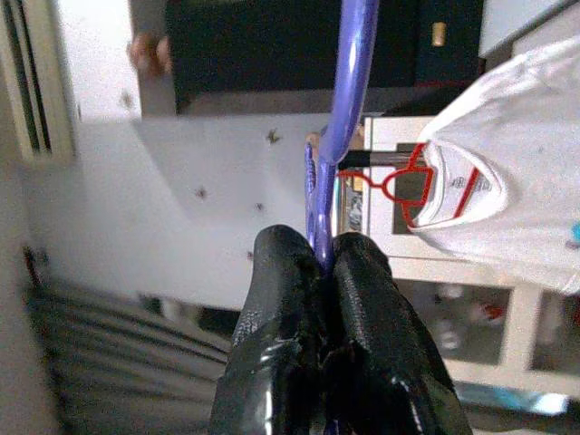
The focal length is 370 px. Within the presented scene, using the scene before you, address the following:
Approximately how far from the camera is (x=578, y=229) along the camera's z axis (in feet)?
1.706

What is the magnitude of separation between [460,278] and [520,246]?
40.2 centimetres

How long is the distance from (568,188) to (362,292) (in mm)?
527

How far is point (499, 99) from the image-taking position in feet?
1.273

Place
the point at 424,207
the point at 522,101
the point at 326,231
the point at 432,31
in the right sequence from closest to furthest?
the point at 326,231 → the point at 522,101 → the point at 424,207 → the point at 432,31

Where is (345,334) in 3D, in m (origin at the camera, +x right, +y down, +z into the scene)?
(0.010, 0.022, 0.065)

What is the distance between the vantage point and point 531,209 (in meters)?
0.506

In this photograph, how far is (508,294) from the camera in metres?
1.022

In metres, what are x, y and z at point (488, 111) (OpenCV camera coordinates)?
(0.220, -0.114, 0.405)

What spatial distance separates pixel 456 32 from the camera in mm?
847

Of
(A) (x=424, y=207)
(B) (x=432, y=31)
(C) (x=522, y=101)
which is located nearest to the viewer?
(C) (x=522, y=101)

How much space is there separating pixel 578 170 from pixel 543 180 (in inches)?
1.44

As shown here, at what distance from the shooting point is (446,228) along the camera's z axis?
1.827 ft

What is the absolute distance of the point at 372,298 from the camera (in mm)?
67

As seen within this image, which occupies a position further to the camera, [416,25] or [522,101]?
[416,25]

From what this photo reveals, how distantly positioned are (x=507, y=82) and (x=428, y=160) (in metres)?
0.132

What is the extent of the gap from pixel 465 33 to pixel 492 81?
1.899 feet

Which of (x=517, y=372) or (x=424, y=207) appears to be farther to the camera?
(x=517, y=372)

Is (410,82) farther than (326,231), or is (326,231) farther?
(410,82)

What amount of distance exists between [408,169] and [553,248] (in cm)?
27.5

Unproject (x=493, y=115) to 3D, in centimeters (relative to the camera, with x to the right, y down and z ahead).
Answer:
(22.8, -11.0, 41.0)

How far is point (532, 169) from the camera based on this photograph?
18.00 inches

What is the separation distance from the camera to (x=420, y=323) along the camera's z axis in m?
0.067
